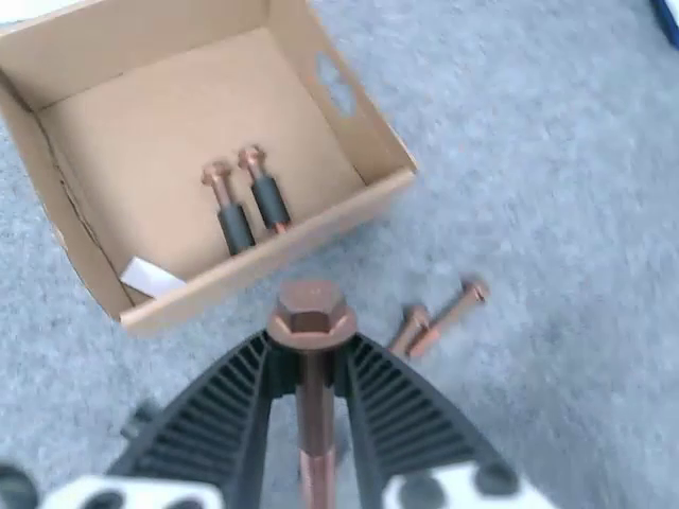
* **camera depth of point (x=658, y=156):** 41.5 centimeters
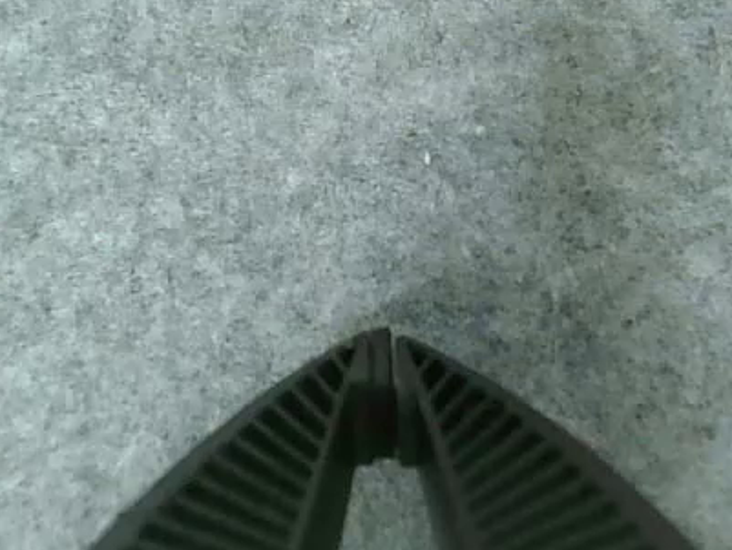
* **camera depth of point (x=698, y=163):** 16.5 centimeters
